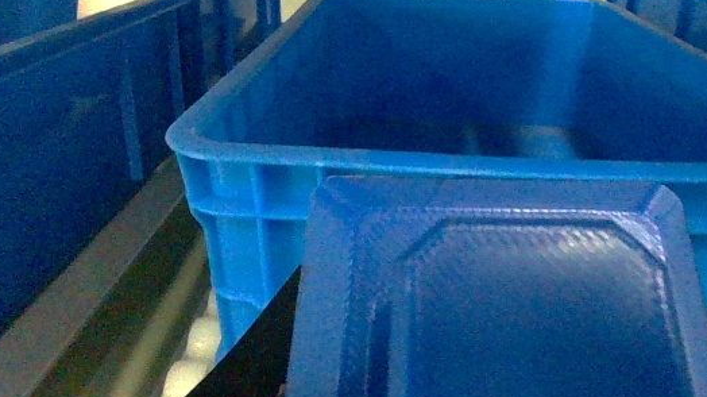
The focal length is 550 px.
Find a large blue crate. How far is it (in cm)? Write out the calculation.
Location: (490, 305)
Edge pixels: (297, 307), (703, 307)
Size in pixels = 703 - 297 = 406 px
Actual size: about 4.8 cm
Distance = focal length * actual size / size in pixels = 550 * 4.8 / 406 = 6.5 cm
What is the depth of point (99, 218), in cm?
43.9
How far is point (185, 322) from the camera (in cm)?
37.9
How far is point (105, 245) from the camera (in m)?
0.392
